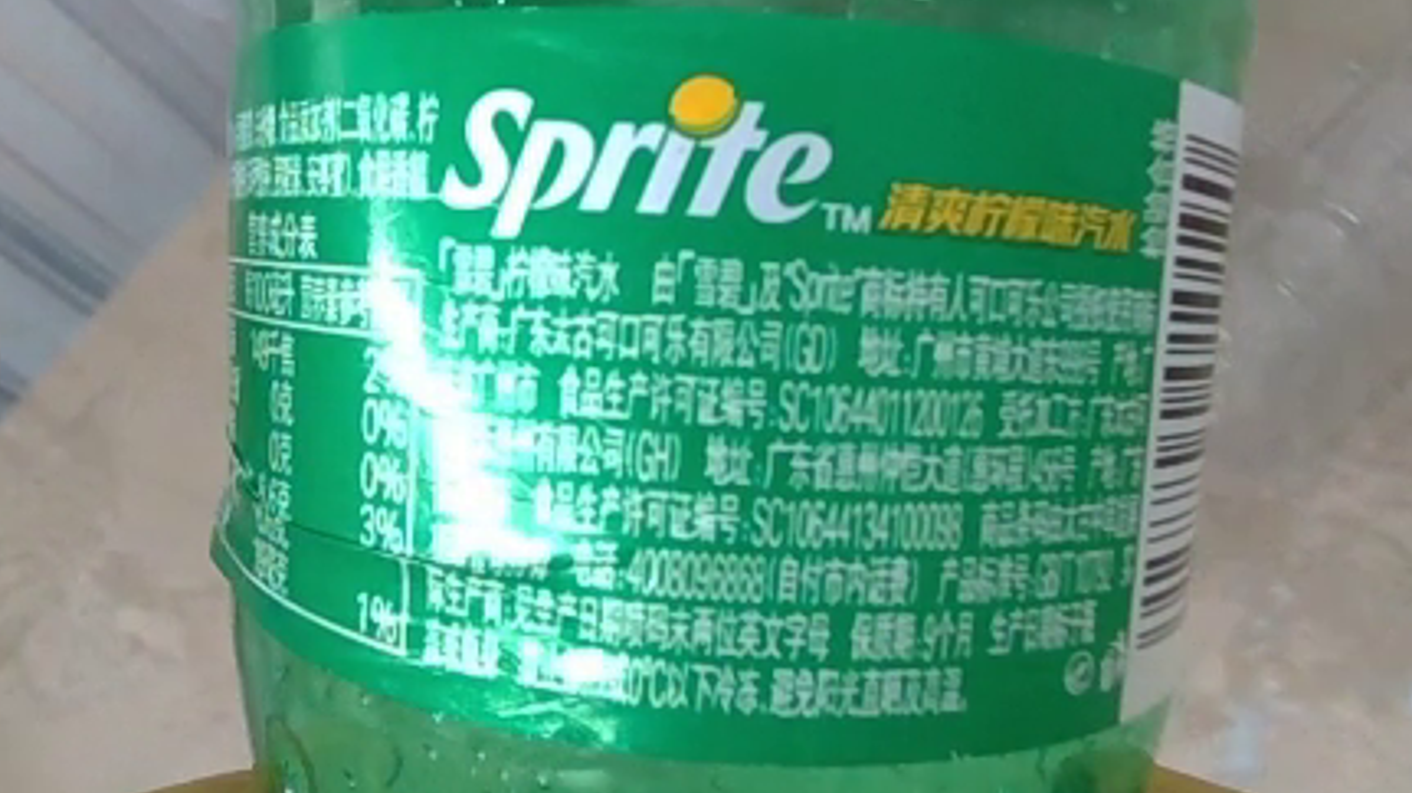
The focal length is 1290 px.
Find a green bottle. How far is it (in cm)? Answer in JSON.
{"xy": [735, 122], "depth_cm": 5.4}
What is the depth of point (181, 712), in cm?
47.5
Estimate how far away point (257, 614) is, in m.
0.068
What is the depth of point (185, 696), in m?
0.479
